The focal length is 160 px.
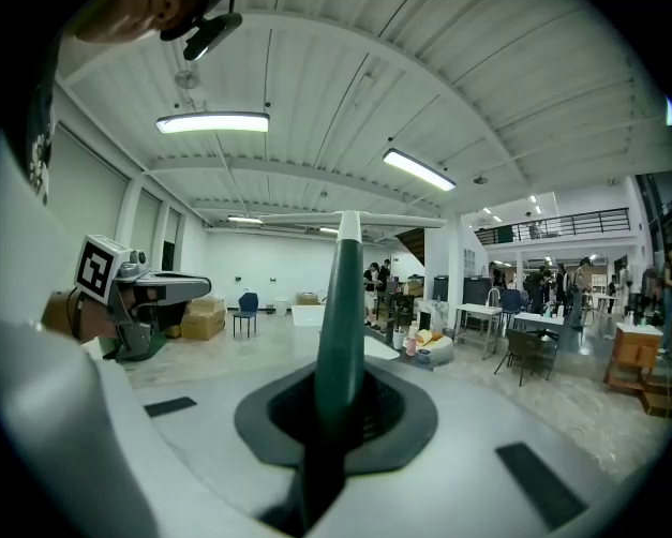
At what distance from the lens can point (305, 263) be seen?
5468mm

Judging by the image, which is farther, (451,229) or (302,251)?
(302,251)

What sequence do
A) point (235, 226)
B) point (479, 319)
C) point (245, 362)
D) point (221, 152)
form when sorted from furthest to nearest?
point (235, 226), point (479, 319), point (245, 362), point (221, 152)

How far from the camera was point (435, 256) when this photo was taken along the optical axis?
3.773 m

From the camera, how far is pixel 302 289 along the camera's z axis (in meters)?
5.398

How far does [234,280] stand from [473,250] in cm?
771.0

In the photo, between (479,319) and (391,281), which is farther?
(391,281)

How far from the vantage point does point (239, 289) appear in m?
4.754

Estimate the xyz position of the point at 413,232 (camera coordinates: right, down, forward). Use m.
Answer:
(2.435, -1.179, 4.753)

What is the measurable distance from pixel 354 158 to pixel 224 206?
10.827ft

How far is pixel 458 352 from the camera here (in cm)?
226.9

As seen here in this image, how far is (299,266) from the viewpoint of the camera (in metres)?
5.403

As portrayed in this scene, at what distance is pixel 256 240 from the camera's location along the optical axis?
5003 millimetres

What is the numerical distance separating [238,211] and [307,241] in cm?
246.5

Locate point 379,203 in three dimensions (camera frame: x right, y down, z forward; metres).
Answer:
(1.002, -1.516, 3.488)

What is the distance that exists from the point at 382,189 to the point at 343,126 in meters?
1.456

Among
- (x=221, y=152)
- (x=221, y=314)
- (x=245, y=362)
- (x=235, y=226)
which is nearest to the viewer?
(x=221, y=152)

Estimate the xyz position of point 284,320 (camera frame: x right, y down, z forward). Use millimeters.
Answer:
(-1405, 1414, 4176)

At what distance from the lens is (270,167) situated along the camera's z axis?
2.121 m

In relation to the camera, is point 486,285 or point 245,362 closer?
point 245,362

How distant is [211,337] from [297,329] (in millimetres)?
1894

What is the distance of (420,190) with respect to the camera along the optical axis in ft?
8.850

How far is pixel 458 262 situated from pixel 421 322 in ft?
4.754
